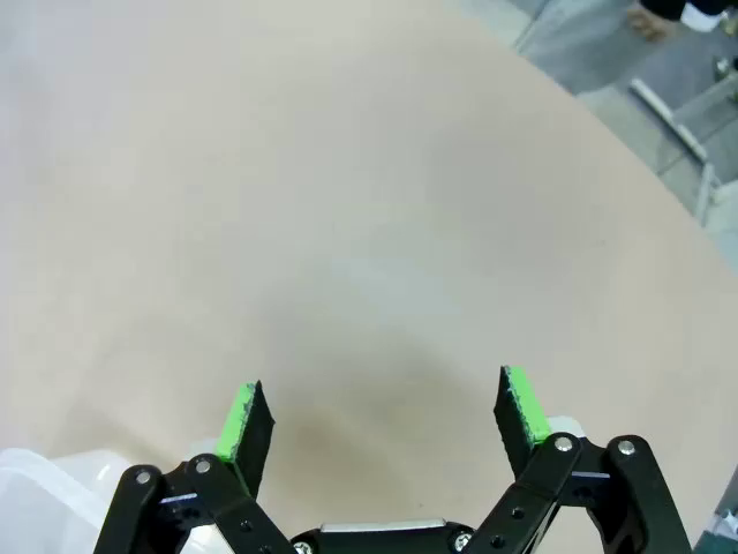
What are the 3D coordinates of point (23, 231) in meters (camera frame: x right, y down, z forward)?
(-0.241, -0.038, 0.219)

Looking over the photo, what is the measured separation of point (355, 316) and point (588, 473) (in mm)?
170

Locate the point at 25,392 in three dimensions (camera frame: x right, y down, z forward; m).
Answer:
(-0.233, 0.073, 0.208)

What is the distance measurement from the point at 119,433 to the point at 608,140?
40.9 centimetres

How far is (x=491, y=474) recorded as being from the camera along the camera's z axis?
0.243 m

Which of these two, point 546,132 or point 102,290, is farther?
point 546,132

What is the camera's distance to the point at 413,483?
0.236 metres

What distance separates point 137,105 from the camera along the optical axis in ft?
0.783

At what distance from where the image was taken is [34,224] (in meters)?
0.220

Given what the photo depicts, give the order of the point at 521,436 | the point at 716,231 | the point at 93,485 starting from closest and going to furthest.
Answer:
the point at 521,436 < the point at 93,485 < the point at 716,231

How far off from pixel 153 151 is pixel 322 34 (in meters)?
0.143

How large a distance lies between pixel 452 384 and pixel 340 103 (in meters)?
0.192

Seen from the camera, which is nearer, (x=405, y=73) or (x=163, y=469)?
(x=163, y=469)

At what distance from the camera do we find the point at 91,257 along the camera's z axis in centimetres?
22.5

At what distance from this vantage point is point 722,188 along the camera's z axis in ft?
4.105

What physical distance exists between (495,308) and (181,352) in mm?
192

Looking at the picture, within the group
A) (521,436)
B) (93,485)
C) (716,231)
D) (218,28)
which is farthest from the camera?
(716,231)

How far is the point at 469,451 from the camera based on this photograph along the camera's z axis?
9.54 inches

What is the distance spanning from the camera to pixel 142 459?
21.6cm

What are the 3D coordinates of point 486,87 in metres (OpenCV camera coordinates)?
(0.084, -0.144, 0.272)

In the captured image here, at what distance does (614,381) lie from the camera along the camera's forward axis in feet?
0.857

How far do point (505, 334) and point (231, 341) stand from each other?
0.548 feet

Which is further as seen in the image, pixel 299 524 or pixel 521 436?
pixel 299 524
